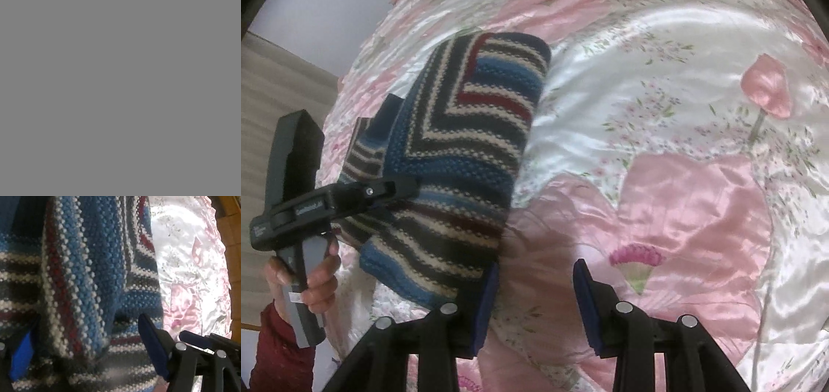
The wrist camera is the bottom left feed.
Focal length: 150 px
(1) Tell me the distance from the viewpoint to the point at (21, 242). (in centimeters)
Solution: 11.0 cm.
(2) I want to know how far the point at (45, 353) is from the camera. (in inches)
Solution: 4.3 in.
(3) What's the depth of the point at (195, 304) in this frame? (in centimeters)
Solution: 31.8 cm.
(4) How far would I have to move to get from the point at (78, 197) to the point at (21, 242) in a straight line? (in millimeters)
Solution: 67 mm.
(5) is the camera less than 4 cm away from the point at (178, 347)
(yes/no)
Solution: No.
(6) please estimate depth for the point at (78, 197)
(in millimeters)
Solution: 91 mm.
